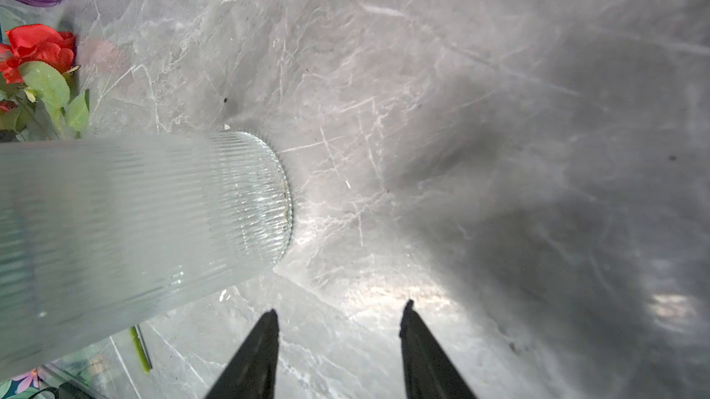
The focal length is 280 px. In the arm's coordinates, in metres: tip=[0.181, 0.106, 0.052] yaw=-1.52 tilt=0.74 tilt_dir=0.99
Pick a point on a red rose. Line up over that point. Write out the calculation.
Red rose: pixel (38, 42)
Spot straight below the gripper: (391, 275)
Offset right in the image ≈ -0.405 m
Offset up in the image ≈ 0.165 m
Image right, in the arm's axes = (cos(yaw), sin(yaw)) = (cos(-1.52), sin(-1.52)) = (0.051, -0.999)
Image up, in the arm's axes = (-sin(yaw), cos(yaw)) = (0.999, 0.051)
Move = offset right × image right + offset up × image up = -0.405 × (0.051, -0.999) + 0.165 × (0.999, 0.051) = (0.144, 0.413) m
New position = tip + move = (0.181, 0.106) + (0.144, 0.413) = (0.325, 0.519) m
Distance to move = √(0.144² + 0.413²) = 0.437 m
Lined up to begin with (within 0.02 m)? 0.437 ≥ 0.02, so no
